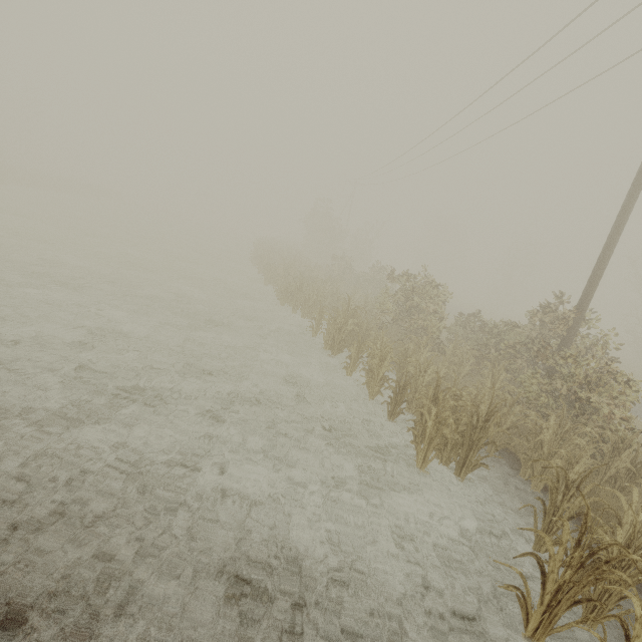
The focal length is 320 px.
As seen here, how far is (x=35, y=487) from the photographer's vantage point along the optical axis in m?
3.95

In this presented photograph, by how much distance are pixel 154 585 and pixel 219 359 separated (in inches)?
225

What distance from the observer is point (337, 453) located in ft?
20.5

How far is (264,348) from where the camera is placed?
34.0 ft

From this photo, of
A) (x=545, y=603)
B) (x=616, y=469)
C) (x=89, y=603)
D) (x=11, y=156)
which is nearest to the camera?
(x=89, y=603)

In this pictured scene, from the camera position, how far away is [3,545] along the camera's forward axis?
129 inches

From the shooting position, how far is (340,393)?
28.8 ft

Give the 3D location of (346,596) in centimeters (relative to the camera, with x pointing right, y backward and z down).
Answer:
(30, -376, 323)

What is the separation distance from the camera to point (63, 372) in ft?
20.5

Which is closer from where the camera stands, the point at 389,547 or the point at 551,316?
the point at 389,547

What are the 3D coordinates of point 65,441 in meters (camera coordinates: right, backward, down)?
(-3.75, -4.71, 1.77)

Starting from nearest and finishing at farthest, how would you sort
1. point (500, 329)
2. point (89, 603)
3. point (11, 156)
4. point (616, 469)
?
point (89, 603) → point (616, 469) → point (500, 329) → point (11, 156)

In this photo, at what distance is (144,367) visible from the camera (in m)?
7.26

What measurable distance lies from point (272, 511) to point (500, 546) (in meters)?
3.69

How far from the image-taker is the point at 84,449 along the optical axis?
15.3ft

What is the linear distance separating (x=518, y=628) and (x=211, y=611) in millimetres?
3711

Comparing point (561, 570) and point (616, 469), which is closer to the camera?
point (561, 570)

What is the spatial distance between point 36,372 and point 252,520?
5.02m

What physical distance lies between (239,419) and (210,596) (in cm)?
320

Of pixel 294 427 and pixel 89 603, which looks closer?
pixel 89 603

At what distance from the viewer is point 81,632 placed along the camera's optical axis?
2.83 metres
